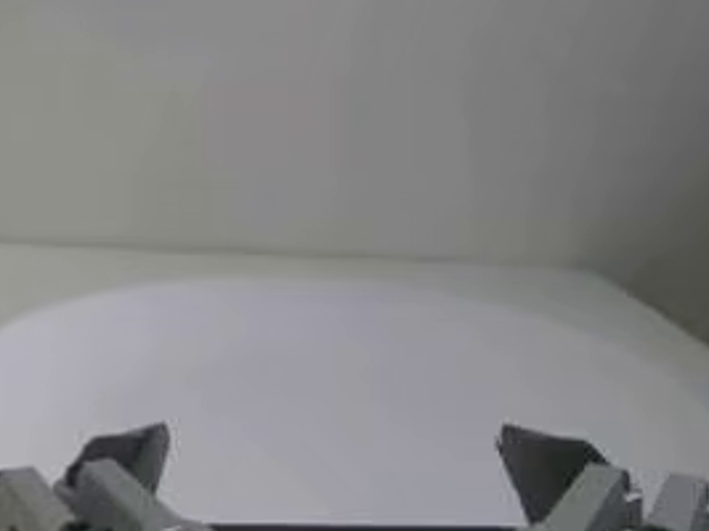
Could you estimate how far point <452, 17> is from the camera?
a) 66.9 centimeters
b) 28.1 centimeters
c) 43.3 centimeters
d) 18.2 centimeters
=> a
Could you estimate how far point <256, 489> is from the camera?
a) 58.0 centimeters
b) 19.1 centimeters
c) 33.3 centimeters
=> c
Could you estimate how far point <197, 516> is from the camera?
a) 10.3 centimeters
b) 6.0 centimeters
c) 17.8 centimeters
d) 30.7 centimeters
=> d
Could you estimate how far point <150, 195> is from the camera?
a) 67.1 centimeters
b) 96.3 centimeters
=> a
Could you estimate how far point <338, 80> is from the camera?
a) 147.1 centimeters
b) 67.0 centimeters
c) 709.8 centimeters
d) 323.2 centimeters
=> b
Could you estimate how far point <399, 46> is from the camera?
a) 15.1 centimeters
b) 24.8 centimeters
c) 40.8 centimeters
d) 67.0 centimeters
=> d
